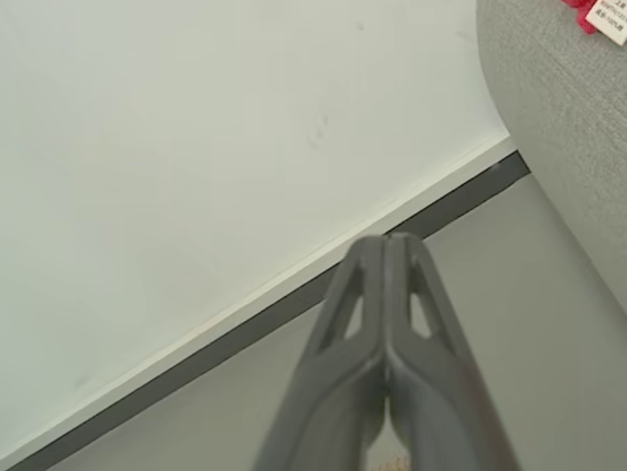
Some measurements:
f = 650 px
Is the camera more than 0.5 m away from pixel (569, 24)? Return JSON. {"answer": false}
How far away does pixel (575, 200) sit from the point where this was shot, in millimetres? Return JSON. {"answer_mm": 356}
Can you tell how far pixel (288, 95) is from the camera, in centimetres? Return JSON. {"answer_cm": 69.0}
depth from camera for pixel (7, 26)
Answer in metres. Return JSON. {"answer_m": 0.638}
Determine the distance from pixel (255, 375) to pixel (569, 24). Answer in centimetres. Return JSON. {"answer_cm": 65.2}
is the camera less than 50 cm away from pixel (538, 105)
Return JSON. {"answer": true}
